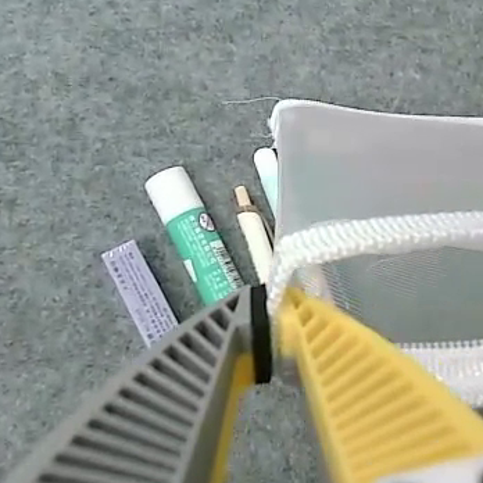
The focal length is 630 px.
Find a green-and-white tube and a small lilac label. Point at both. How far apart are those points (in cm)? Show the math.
Green-and-white tube: at (201, 240), depth ≈ 27.4 cm
Small lilac label: at (140, 293), depth ≈ 26.5 cm
Gap across the image ≈ 3.2 cm
Depth gap = 27.4 - 26.5 = 0.9 cm
Distance = √(gap across the image² + depth gap²) = √(3.2² + 0.9²) = 3.3 cm
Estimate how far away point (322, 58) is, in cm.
33.3
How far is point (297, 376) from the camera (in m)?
0.112
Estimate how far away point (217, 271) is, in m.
0.271
